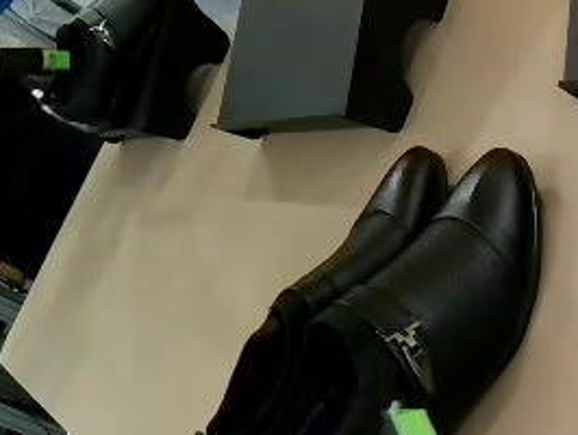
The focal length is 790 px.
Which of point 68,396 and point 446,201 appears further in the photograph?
point 68,396

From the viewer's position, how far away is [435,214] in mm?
556

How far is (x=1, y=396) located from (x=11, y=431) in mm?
236

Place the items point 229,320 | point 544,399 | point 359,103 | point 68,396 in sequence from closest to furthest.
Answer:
1. point 544,399
2. point 359,103
3. point 229,320
4. point 68,396

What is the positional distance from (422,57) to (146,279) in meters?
0.412

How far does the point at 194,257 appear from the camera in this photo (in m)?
0.840

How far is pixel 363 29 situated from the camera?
639 mm

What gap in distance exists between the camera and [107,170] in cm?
117.0

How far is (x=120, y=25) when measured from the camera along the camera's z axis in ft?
3.165

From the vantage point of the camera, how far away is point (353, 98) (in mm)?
638

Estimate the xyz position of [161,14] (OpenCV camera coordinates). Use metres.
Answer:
(-0.158, -0.262, 0.979)

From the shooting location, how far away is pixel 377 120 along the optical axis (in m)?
0.656

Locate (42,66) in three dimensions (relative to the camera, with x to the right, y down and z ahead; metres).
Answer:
(-0.318, -0.199, 0.978)

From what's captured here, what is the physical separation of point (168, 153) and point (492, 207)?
2.006ft

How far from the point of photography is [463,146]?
598 millimetres

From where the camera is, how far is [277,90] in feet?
2.371

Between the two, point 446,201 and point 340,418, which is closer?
point 340,418

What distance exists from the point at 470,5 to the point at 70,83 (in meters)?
0.560

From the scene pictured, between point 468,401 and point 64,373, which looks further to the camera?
point 64,373

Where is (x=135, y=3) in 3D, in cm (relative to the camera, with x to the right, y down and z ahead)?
(-18.9, -27.4, 96.4)

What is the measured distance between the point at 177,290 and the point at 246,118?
20.4cm

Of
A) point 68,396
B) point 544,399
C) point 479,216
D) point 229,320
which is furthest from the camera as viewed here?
point 68,396

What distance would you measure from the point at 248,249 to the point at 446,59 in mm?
261
